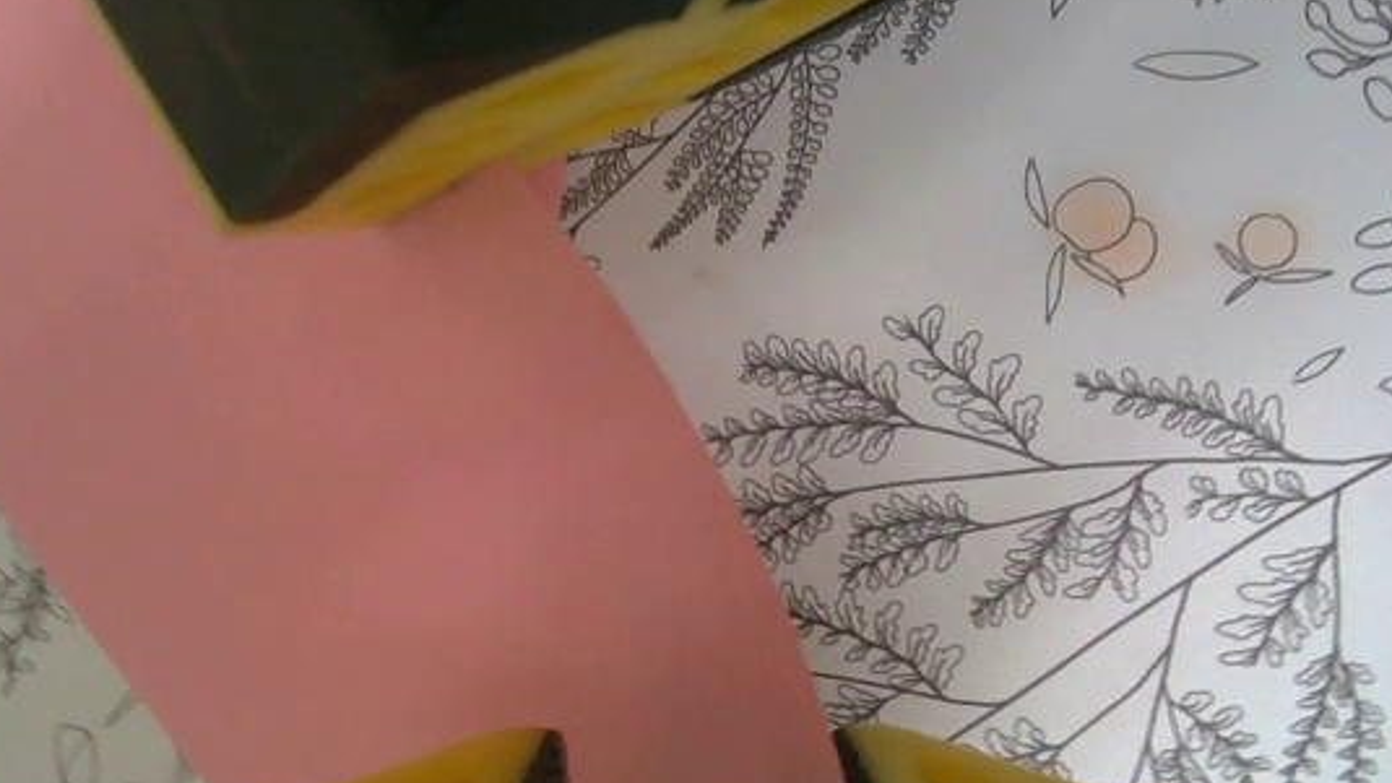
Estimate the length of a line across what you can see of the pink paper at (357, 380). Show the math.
True size ≈ 8.1 cm
Edges: (76, 603), (552, 227)
Apparent size = √((552 − 76)² + (603 − 227)²) = 607 px
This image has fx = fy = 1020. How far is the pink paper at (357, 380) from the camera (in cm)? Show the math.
Depth = focal length × true size / apparent size = 1020 × 8.1 / 607 = 13.6 cm
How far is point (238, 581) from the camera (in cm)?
13.0
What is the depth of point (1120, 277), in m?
0.12
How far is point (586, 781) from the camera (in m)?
0.13
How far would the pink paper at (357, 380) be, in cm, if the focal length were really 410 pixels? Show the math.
Depth = focal length × true size / apparent size = 410 × 8.1 / 607 = 5.5 cm
